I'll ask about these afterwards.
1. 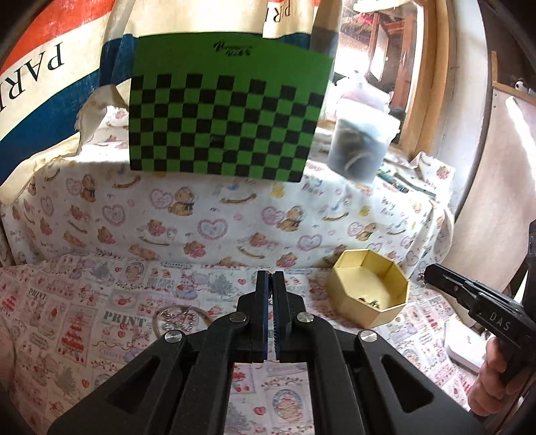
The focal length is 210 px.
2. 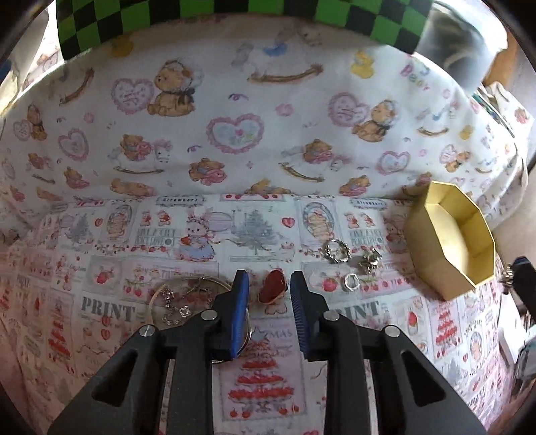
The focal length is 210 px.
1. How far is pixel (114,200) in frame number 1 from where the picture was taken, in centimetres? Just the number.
19.5
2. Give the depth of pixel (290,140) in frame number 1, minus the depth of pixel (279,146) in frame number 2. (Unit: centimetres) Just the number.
4.0
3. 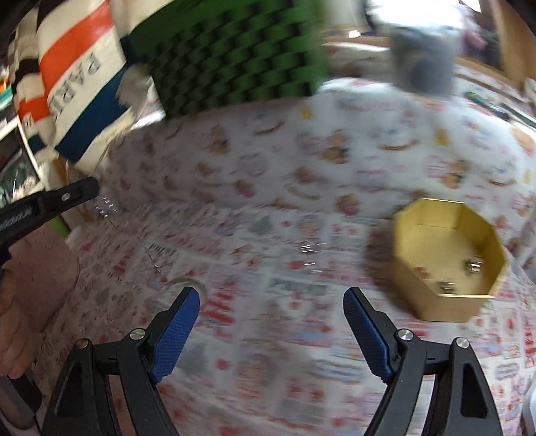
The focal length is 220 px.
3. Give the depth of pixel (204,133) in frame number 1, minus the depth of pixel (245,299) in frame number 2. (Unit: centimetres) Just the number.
6.2
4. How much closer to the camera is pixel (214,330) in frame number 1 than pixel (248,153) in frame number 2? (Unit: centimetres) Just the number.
7.0
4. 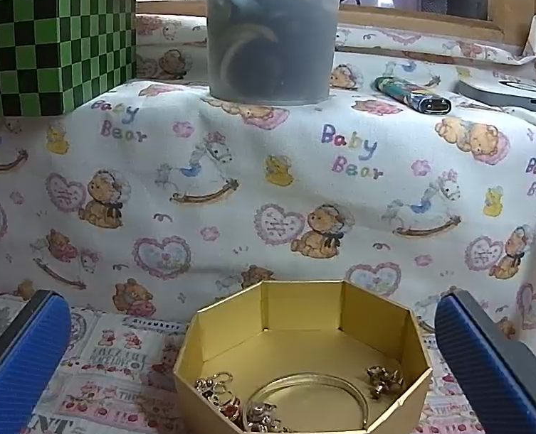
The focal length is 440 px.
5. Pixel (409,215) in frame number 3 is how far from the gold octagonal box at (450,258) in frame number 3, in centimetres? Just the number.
6.5
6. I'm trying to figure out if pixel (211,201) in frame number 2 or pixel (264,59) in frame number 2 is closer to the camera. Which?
pixel (264,59) in frame number 2
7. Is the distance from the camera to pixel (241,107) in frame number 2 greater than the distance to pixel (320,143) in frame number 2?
No.
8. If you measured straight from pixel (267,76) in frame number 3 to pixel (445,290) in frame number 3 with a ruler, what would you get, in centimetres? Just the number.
24.2
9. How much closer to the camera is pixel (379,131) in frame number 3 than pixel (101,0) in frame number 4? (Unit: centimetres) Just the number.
6.3
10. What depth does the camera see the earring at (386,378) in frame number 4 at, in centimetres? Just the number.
22.0
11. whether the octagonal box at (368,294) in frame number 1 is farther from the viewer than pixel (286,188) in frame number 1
Yes.
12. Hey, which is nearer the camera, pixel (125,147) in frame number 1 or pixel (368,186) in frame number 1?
pixel (125,147) in frame number 1
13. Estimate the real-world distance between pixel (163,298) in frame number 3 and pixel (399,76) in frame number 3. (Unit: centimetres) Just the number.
32.7
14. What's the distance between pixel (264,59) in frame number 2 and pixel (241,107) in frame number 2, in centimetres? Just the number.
3.3
